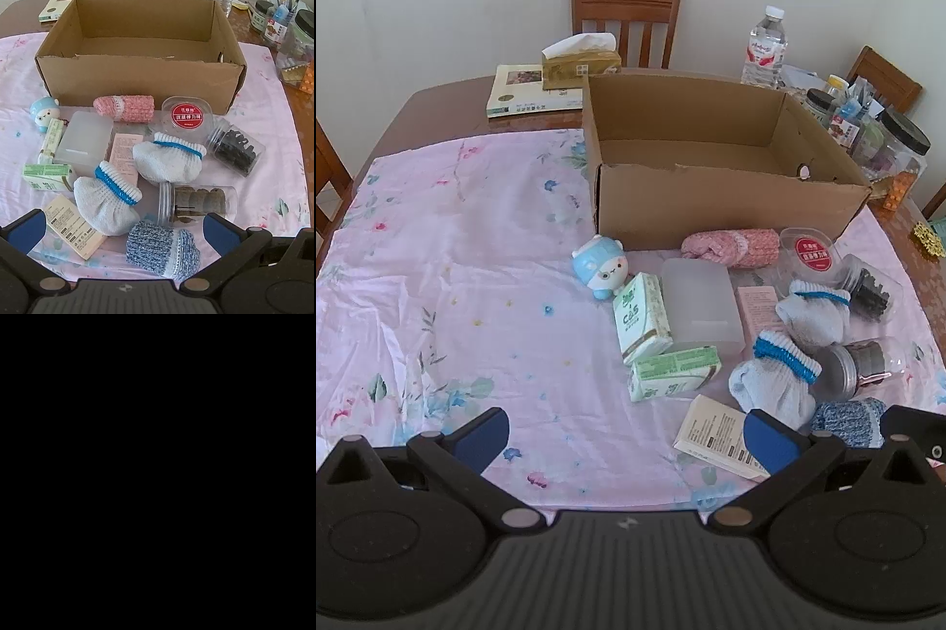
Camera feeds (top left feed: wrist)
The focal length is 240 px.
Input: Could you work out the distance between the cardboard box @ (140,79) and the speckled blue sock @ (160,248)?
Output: 21.8 centimeters.
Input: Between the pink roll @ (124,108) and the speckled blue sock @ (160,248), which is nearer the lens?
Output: The speckled blue sock.
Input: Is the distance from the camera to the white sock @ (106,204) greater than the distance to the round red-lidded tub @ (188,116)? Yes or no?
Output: No.
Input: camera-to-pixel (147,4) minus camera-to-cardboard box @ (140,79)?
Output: 9.5 centimeters.
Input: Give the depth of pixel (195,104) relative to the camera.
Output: 34.5 centimeters.
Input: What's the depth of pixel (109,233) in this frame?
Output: 26.1 centimeters.
